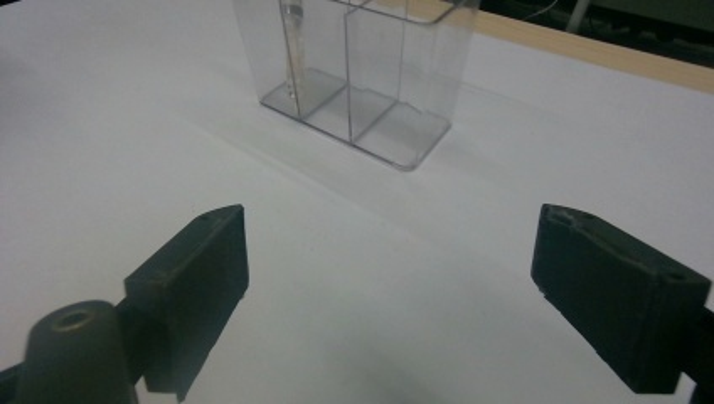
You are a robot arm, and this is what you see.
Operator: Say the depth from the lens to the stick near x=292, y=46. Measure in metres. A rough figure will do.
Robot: 0.20 metres
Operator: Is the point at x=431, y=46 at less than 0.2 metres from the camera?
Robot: yes
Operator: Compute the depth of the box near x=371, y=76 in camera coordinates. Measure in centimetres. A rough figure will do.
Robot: 19 centimetres
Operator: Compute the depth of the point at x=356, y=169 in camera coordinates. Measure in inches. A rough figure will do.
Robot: 9 inches
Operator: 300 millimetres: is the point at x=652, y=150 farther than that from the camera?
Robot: no
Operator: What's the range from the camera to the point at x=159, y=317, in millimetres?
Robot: 63 millimetres
